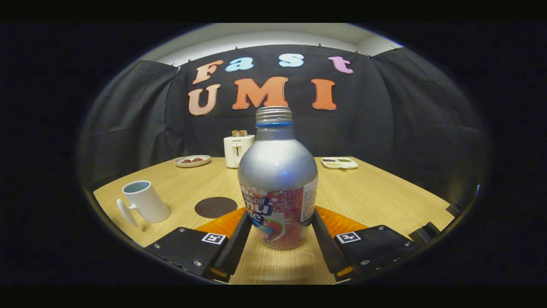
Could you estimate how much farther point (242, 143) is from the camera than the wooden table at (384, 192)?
Roughly 30.9 cm
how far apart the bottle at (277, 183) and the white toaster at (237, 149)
Roughly 53.1 cm
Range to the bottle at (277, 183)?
Roughly 9.5 cm
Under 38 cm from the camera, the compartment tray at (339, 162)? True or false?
False
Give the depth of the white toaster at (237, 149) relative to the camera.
Roughly 59.3 cm
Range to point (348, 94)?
Roughly 72.4 cm
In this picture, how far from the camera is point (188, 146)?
Roughly 94.8 cm
